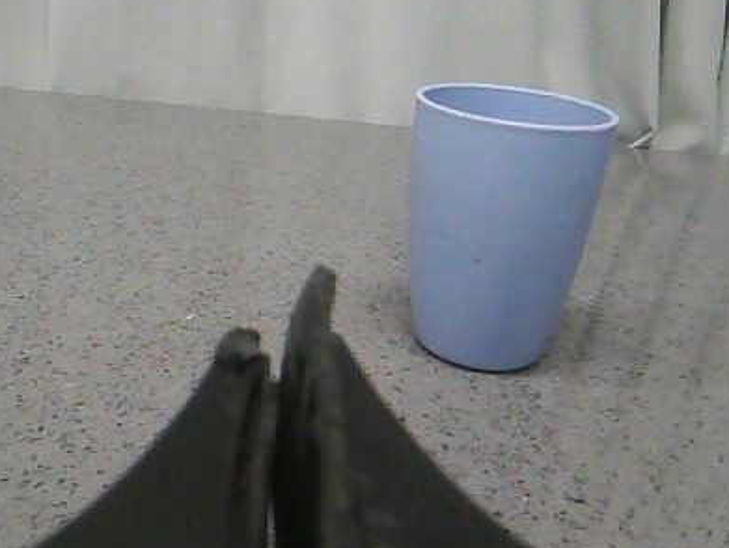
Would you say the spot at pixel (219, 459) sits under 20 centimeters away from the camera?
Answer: Yep
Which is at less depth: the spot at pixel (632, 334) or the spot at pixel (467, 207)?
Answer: I'd say the spot at pixel (467, 207).
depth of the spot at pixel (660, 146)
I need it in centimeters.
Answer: Depth: 81.5 centimeters.
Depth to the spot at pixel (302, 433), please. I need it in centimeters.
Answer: 10.0 centimeters.
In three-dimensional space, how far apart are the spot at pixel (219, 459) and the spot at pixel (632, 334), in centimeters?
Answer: Around 37.5 centimeters, point to point.
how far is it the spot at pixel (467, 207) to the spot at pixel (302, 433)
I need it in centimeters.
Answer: The distance is about 25.6 centimeters.
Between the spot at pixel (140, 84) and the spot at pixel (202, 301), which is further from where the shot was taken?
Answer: The spot at pixel (140, 84).
